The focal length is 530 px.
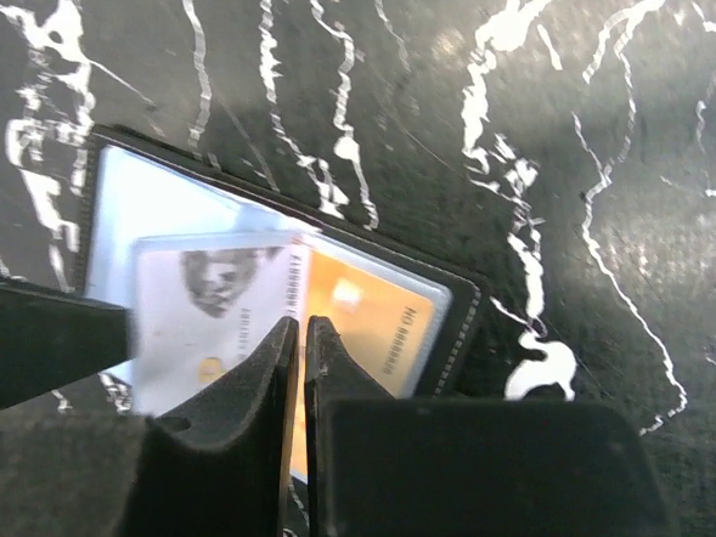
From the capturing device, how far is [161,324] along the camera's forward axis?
0.639 ft

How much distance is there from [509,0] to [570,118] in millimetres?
35

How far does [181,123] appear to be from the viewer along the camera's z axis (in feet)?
0.609

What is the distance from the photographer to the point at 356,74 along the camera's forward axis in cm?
16.1

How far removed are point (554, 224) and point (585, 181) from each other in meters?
0.014

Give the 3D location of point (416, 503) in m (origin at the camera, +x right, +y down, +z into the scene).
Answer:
(0.003, 0.014, 0.031)

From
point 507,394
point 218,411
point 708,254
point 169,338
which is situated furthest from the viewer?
point 169,338

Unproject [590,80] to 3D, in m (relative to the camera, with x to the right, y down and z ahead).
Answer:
(0.061, -0.049, 0.141)

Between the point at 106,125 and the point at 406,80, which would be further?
the point at 106,125

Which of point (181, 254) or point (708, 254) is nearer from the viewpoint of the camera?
point (708, 254)

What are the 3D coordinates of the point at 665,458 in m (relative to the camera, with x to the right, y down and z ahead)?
(0.091, 0.056, 0.160)

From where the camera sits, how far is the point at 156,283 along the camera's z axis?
7.48 inches

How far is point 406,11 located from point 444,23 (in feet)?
0.038

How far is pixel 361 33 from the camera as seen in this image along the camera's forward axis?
0.157 meters

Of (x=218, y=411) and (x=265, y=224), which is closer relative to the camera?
(x=218, y=411)

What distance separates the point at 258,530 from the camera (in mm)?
77

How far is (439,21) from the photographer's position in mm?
149

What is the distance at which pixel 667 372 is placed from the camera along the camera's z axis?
0.153 metres

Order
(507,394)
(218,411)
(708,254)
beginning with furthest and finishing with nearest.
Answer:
(507,394)
(708,254)
(218,411)

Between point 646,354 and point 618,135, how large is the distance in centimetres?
6.2

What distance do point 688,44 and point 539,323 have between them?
82 millimetres

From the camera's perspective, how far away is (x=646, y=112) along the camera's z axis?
139 millimetres

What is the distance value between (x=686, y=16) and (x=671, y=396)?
0.332 feet
